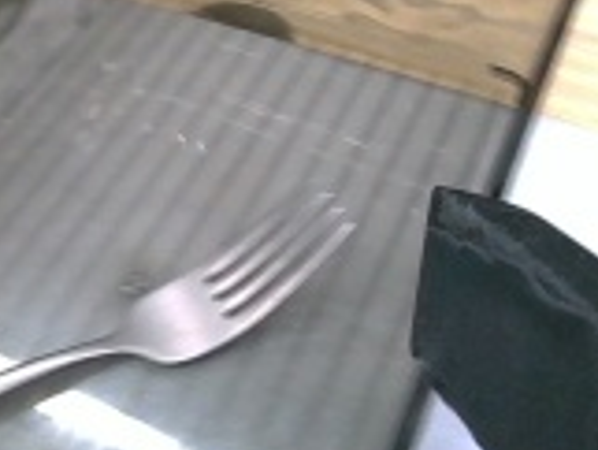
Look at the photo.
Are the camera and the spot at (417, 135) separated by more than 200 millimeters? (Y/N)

Y

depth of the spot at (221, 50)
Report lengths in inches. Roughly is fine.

about 11 inches

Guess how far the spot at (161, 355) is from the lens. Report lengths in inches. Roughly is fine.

about 8 inches

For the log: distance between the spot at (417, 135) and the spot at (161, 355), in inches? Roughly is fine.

about 4 inches

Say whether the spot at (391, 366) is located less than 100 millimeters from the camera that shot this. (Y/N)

N

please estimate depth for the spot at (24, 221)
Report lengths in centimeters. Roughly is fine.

about 23 centimeters

